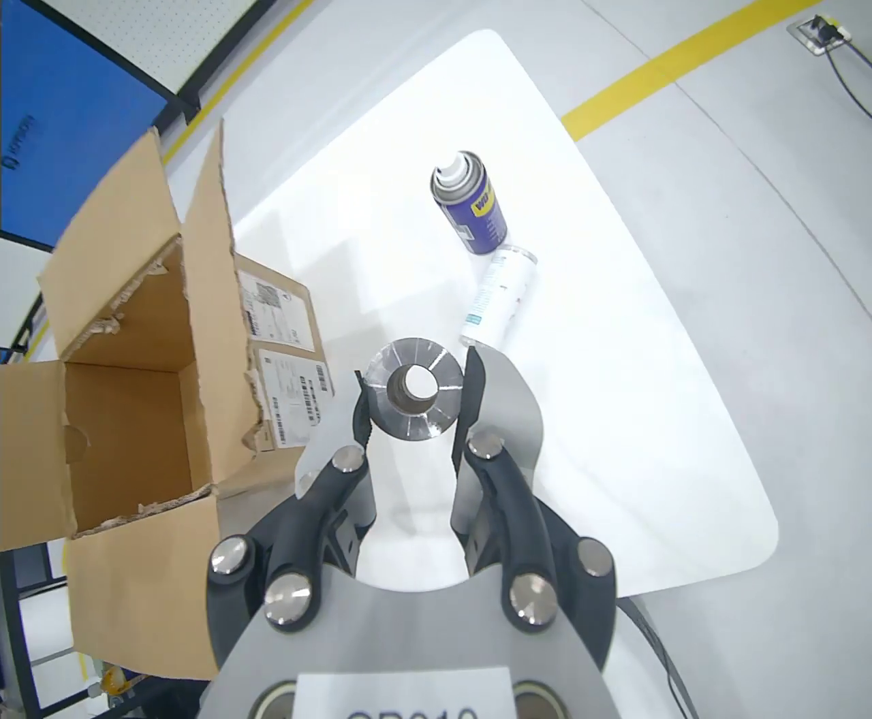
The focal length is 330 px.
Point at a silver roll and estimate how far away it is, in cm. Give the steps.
Position in the image: (424, 417)
Endpoints: (405, 338), (426, 439)
Span in pixels = sqrt((426 - 405)**2 + (439 - 338)**2) = 103 px
Physical span ~ 3.7 cm
Distance from the camera = focal length * physical span / span in pixels = 330 * 3.7 / 103 = 11.9 cm
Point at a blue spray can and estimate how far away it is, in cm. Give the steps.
Position in the image: (471, 204)
Endpoints: (448, 220), (494, 190)
Span in pixels = sqrt((494 - 448)**2 + (220 - 190)**2) = 55 px
Physical span ~ 4.4 cm
Distance from the camera = focal length * physical span / span in pixels = 330 * 4.4 / 55 = 26.4 cm
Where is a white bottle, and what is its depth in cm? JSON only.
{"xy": [496, 297], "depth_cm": 28.3}
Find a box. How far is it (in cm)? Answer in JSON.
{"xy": [136, 421], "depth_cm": 46.6}
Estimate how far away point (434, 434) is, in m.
0.12
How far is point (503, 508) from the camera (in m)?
0.07
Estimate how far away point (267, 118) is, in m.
1.55
